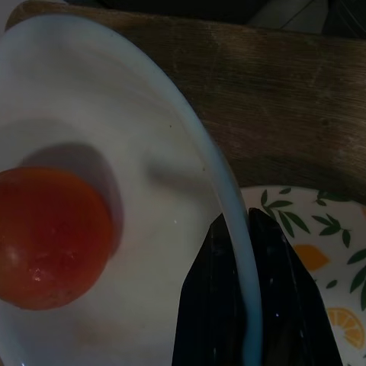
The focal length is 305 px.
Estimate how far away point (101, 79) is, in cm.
11.1
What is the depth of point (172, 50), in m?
0.210
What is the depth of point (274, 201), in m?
0.174
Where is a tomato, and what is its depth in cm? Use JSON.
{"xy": [39, 236], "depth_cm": 11.6}
